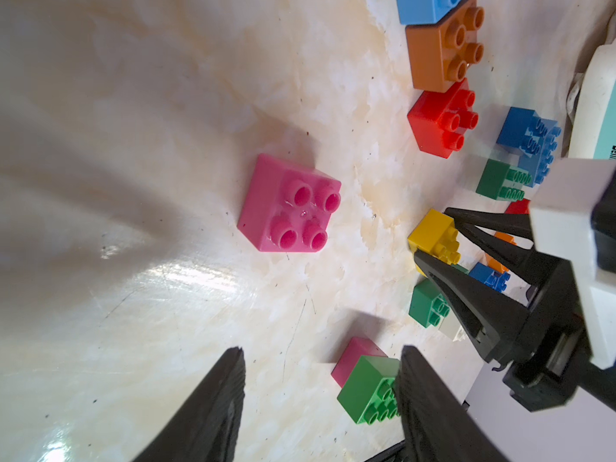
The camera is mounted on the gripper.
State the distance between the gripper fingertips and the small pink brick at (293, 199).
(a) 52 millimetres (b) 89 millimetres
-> (a) 52 millimetres
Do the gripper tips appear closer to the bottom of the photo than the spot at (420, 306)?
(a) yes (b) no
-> (a) yes
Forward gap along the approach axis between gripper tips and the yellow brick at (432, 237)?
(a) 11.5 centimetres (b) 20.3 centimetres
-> (a) 11.5 centimetres
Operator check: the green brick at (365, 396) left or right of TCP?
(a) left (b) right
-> (b) right
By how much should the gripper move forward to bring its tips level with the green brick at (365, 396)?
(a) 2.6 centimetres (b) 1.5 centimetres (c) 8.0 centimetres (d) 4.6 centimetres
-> (d) 4.6 centimetres
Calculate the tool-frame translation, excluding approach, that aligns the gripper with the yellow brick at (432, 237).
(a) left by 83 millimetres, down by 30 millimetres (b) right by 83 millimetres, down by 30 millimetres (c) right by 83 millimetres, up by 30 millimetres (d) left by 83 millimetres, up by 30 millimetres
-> (b) right by 83 millimetres, down by 30 millimetres
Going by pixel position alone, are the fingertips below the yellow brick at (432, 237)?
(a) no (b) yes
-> (b) yes
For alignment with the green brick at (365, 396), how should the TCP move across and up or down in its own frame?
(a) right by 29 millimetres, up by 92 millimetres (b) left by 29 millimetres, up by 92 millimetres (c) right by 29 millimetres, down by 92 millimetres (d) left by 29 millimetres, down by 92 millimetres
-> (c) right by 29 millimetres, down by 92 millimetres
